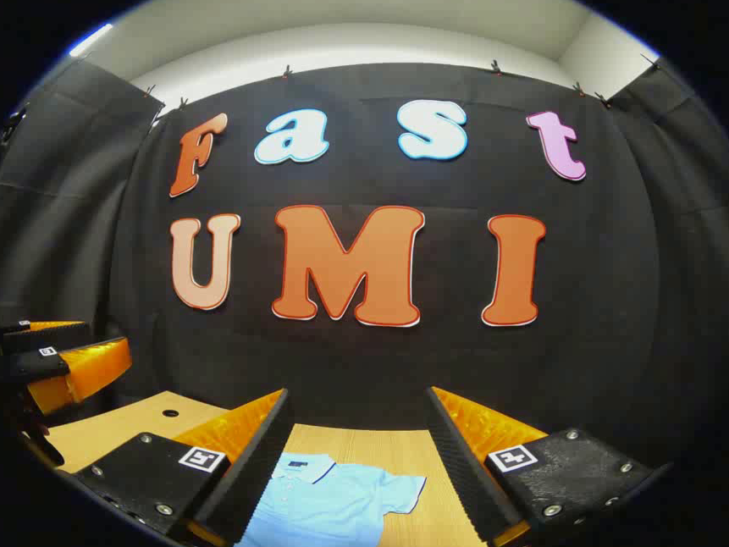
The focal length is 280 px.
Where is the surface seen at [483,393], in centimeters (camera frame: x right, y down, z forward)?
(32.2, 36.2, 61.2)

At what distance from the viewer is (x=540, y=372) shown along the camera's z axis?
597 mm

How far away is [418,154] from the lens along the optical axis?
63.1 centimetres

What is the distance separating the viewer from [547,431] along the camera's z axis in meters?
0.564

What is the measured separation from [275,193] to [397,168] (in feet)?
1.050

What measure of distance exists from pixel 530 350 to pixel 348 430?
0.547 metres

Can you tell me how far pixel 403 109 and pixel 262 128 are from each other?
421 mm

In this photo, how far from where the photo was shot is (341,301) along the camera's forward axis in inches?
24.64

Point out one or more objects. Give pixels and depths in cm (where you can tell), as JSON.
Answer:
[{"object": "collar", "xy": [306, 463], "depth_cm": 44.5}, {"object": "shirt", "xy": [322, 514]}, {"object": "short sleeve", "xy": [397, 493]}, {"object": "counter", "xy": [397, 450], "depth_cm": 52.7}]

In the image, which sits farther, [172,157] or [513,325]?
[172,157]

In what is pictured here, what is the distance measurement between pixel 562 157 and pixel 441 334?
0.704 meters

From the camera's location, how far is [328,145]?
2.131 ft

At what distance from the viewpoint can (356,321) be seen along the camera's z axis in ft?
2.055

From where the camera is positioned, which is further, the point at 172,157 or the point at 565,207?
the point at 172,157

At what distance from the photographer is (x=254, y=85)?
67.2 cm

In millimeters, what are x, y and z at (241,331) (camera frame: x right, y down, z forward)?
(-319, 172, 642)

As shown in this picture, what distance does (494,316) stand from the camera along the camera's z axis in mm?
602
